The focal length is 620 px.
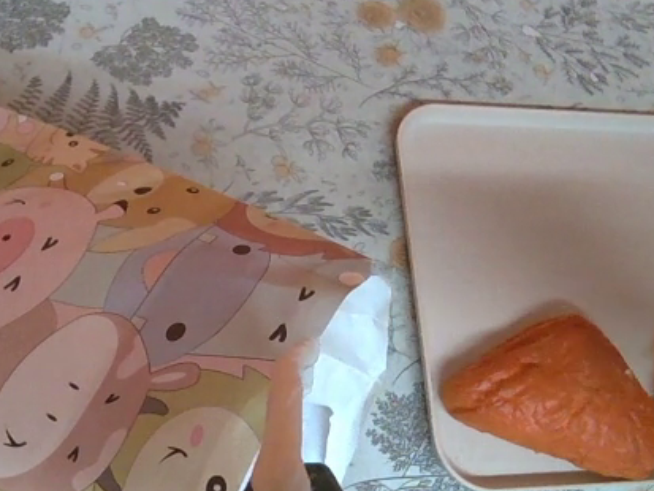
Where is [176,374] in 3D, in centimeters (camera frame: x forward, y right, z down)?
(15.2, -3.8, 3.3)

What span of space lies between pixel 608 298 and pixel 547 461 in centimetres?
12.7

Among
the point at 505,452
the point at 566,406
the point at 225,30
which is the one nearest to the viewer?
the point at 566,406

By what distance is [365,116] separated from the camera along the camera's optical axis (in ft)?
1.51

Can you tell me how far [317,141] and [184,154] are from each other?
0.309ft

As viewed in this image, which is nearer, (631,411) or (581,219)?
(631,411)

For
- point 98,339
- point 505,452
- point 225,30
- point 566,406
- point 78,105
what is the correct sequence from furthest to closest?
point 225,30 → point 78,105 → point 505,452 → point 566,406 → point 98,339

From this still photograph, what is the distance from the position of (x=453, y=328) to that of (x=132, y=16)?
31.9 cm

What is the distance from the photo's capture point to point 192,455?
0.14m

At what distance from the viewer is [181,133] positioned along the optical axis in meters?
0.42

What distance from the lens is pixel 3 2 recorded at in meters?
0.43

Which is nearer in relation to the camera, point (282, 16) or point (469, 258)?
point (469, 258)

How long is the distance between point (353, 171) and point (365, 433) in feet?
0.59

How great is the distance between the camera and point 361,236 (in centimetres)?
42.2

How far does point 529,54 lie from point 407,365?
0.28 metres

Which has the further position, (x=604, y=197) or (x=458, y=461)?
(x=604, y=197)

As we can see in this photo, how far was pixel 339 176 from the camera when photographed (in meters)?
0.44

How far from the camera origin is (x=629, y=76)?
53.4 centimetres

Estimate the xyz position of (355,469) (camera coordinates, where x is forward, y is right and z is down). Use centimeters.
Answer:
(36.3, 1.7, 13.3)

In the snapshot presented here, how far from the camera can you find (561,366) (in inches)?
14.57

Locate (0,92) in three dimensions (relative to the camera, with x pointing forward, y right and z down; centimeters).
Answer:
(40.4, -22.0, -10.3)

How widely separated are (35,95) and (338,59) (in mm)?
219

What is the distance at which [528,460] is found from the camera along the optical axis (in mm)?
387
